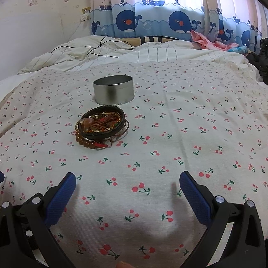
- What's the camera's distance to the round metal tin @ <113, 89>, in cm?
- 25.6 cm.
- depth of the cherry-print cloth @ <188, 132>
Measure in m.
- 0.181 m.
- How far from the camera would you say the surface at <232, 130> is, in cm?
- 18.1 cm.
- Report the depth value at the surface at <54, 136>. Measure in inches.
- 8.3 in.
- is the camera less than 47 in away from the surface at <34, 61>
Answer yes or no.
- Yes.
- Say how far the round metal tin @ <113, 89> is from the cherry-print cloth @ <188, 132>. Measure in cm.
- 17.2 cm.
